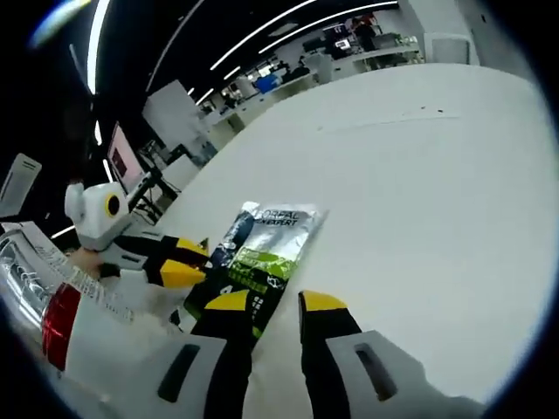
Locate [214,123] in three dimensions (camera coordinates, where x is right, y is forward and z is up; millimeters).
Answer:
(-1178, 3096, 1649)

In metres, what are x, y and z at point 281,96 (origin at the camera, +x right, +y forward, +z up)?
(0.068, 2.142, 1.527)

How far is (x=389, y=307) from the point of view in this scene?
8.6cm

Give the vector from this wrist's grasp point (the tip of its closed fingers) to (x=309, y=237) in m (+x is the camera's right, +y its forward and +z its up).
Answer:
(0.018, 0.032, 0.031)

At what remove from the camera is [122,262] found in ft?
0.467

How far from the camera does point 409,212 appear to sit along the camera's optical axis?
0.394ft

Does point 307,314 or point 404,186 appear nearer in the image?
point 307,314

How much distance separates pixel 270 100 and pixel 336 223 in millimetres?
2457

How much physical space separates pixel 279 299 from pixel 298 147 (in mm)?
261

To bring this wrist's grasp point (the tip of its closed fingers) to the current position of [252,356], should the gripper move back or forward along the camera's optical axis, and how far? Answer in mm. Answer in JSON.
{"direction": "back", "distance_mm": 23}

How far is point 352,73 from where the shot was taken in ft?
4.753

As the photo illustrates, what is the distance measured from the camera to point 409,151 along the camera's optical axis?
16.0 centimetres

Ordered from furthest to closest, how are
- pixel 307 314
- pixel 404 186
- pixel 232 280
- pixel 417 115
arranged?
pixel 417 115, pixel 232 280, pixel 404 186, pixel 307 314

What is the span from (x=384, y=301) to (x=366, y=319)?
16mm

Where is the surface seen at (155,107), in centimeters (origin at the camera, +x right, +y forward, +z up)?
(-284.2, 314.1, 240.3)

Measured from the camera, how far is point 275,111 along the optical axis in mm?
721

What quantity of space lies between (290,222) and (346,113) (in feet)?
0.901

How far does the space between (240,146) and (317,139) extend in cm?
33.1

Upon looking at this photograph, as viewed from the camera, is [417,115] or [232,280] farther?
[417,115]

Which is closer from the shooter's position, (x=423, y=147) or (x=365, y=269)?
(x=365, y=269)

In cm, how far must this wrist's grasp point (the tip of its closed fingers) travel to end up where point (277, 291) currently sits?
1.5

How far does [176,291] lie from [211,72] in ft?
18.661

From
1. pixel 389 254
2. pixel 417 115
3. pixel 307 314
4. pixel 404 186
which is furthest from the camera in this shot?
pixel 417 115

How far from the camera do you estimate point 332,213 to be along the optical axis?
16.7 cm

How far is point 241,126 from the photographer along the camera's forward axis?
3.361 m

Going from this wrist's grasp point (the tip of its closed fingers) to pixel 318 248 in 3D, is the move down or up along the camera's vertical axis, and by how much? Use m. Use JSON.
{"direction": "up", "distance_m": 0.024}

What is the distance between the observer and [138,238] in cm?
18.7
